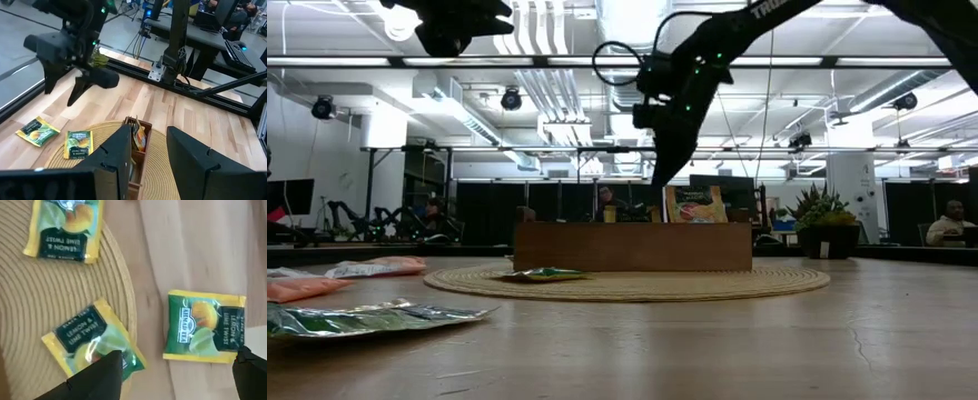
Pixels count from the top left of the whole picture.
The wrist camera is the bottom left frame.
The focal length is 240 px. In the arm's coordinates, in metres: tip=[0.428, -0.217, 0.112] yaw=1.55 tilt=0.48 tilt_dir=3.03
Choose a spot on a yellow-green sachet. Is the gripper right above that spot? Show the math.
Yellow-green sachet: at (204, 327)
Going straight down, the gripper lands at: (166, 356)
Offset right in the image ≈ 0.035 m
Offset up in the image ≈ 0.027 m
Image right, in the arm's axes = (cos(yaw), sin(yaw)) = (cos(1.55), sin(1.55)) = (0.021, 1.000)
Image up, in the arm's axes = (-sin(yaw), cos(yaw)) = (-1.000, 0.021)
Move = offset right × image right + offset up × image up = 0.035 × (0.021, 1.000) + 0.027 × (-1.000, 0.021) = (-0.026, 0.036) m
Goal = tip + move = (0.428, -0.217) + (-0.026, 0.036) = (0.402, -0.181) m
Length of the move = √((-0.026)² + 0.036²) = 0.044 m
Lined up (within 0.02 m)? 0.044 ≥ 0.02, so no
